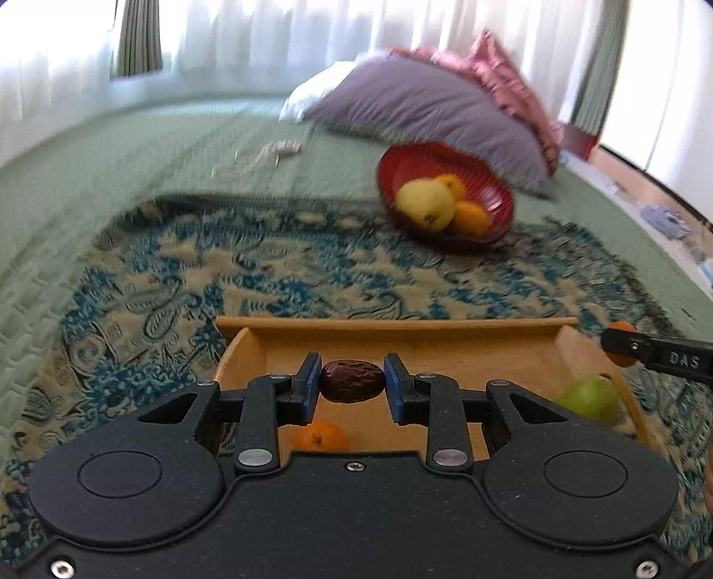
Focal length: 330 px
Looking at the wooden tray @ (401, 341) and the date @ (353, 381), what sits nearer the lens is the date.
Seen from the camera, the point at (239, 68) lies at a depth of 47.9 in.
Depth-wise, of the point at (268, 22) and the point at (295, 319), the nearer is the point at (295, 319).
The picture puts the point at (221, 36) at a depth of 43.2 in.
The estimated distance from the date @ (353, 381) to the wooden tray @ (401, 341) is 6.5 in.
